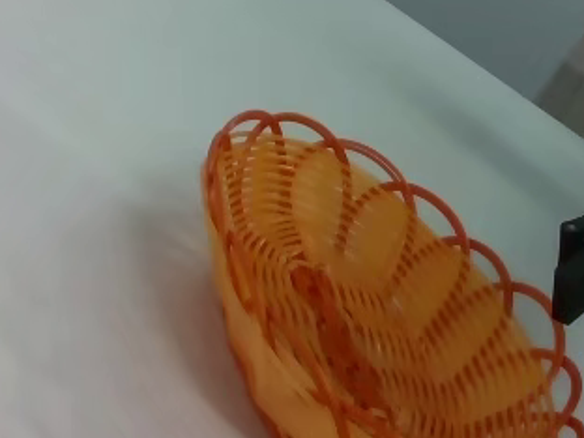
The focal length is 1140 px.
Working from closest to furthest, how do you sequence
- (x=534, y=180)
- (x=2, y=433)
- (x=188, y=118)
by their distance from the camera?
(x=2, y=433)
(x=188, y=118)
(x=534, y=180)

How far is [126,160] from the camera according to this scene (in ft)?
1.461

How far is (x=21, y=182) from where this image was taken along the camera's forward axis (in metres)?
0.399

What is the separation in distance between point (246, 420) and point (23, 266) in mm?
85

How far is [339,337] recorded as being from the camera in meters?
0.401

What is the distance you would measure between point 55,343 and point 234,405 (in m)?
0.060

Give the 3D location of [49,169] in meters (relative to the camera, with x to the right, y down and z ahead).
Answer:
(-0.087, -0.018, 0.414)

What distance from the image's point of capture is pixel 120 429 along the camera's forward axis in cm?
33.2

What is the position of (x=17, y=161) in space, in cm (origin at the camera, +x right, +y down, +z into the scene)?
(-9.7, -2.0, 40.8)

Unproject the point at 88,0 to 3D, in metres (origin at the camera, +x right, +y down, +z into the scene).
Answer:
(-0.096, -0.103, 0.538)

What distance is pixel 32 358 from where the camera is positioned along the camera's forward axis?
1.103ft

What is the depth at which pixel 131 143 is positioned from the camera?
457 mm

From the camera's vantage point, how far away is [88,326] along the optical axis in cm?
36.0

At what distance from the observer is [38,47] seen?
1.574 feet

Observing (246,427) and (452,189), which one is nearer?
(246,427)

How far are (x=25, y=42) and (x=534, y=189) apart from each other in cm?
30.3

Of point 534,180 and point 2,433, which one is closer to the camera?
point 2,433

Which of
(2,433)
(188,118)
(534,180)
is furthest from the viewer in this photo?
(534,180)

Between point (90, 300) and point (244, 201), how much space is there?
6.4cm

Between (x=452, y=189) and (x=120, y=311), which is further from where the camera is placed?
(x=452, y=189)

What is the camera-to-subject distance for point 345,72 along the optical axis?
63.7cm

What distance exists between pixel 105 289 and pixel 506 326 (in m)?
0.138

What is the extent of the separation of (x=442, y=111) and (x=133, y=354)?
1.149 ft
